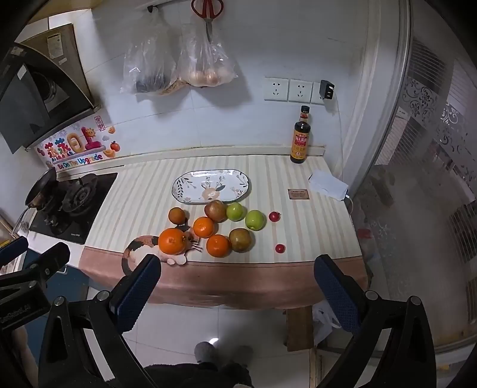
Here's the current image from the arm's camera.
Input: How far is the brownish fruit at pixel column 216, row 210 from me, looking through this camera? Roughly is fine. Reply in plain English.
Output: The estimated depth of the brownish fruit at pixel column 216, row 210 from the camera is 53 centimetres.
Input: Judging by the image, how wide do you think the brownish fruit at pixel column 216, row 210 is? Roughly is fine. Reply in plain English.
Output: The brownish fruit at pixel column 216, row 210 is roughly 7 centimetres across.
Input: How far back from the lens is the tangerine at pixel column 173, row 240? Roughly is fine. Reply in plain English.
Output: Seen from the camera, the tangerine at pixel column 173, row 240 lies at a depth of 46 centimetres.
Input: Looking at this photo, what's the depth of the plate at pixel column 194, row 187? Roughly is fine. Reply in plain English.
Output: Seen from the camera, the plate at pixel column 194, row 187 lies at a depth of 66 centimetres.
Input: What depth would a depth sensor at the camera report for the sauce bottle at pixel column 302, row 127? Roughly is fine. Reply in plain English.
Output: The sauce bottle at pixel column 302, row 127 has a depth from the camera of 61 centimetres.
